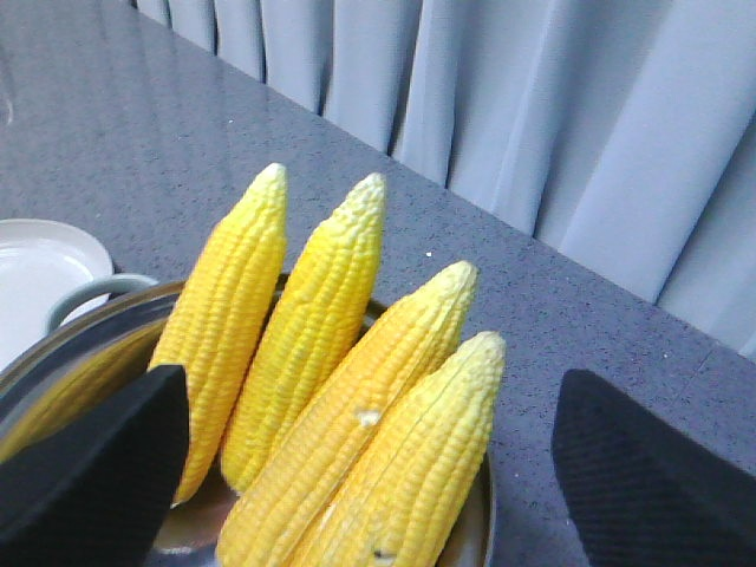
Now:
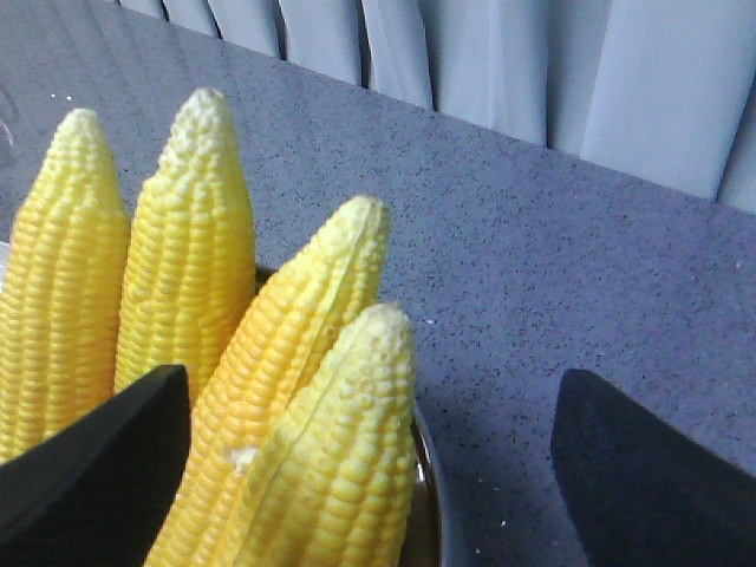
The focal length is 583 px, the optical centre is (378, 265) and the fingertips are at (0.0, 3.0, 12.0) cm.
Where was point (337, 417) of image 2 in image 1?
[460, 392]
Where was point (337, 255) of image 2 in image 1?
[447, 297]
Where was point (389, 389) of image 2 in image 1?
[491, 381]
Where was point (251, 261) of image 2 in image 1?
[370, 289]
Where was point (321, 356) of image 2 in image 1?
[429, 359]
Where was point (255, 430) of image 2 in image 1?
[378, 400]
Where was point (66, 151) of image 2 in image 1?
[267, 192]
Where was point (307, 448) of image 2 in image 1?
[441, 407]
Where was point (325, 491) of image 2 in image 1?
[449, 433]
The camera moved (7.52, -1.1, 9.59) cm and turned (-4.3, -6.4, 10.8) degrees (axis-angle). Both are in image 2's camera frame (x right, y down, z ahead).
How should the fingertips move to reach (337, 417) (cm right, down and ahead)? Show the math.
Match in image 1: (460, 392)
Lens distortion: small
Without the rotation = (460, 392) rotated by (4.3, 6.4, -10.8) degrees = (545, 326)
Shift in x = 545 - 337 = 208 px
Pixels from centre = 545 - 378 = 167 px
Depth = (focal length · move right - pixels from centre · move ahead) / shift = (583 · 7.52 - 167 · 9.59) / 208 = (4384.16 - 1601.53) / 208 = 2782.63 / 208 = 13.4 cm
Right of the camera = (x - centre x) · depth / focal length = (337 - 378) · 13.4 / 583 = -0.9 cm
Down from the camera = (y - centre y) · depth / focal length = (417 - 265) · 13.4 / 583 = 3.5 cm
From the fingertips = (right, down, depth) - fingertips = (-0.9, 3.5, 13.4) - (0.0, 3.0, 12.0) = (-0.9, 0.5, 1.4) cm
Is that point where the fingertips would close? maybe
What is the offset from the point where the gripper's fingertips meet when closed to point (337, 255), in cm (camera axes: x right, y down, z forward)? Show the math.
Match in image 1: (447, 297)
Lens distortion: small
Without the rotation = (447, 297) rotated by (4.3, 6.4, -10.8) degrees = (515, 234)
Shift in x = 515 - 337 = 178 px
Pixels from centre = 515 - 378 = 137 px
Depth = (focal length · move right - pixels from centre · move ahead) / shift = (583 · 7.52 - 137 · 9.59) / 178 = (4384.16 - 1313.83) / 178 = 3070.33 / 178 = 17.2 cm
Right of the camera = (x - centre x) · depth / focal length = (337 - 378) · 17.2 / 583 = -1.2 cm
Down from the camera = (y - centre y) · depth / focal length = (255 - 265) · 17.2 / 583 = -0.3 cm
From the fingertips = (right, down, depth) - fingertips = (-1.2, -0.3, 17.2) - (0.0, 3.0, 12.0) = (-1.2, -3.3, 5.2) cm
Is that point where the fingertips would close? no
